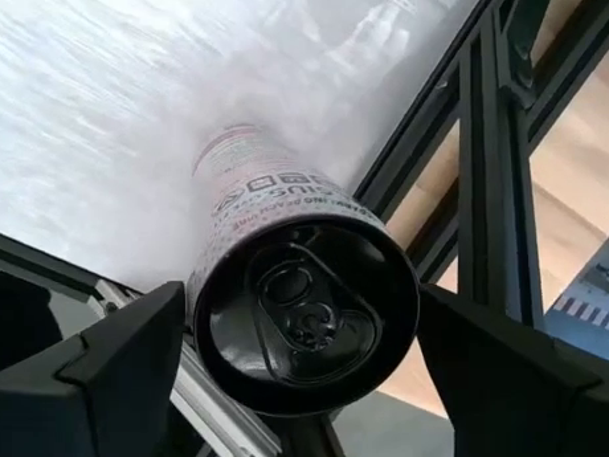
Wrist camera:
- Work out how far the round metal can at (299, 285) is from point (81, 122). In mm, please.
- Straight line: 162 mm.
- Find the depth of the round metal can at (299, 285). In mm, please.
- Around 105 mm.
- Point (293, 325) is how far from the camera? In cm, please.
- Roughly 10.5 cm from the viewpoint.
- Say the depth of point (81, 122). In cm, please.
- It's roughly 20.3 cm from the lens.
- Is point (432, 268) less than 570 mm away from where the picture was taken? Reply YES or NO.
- YES
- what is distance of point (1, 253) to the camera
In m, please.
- 0.213 m or so.
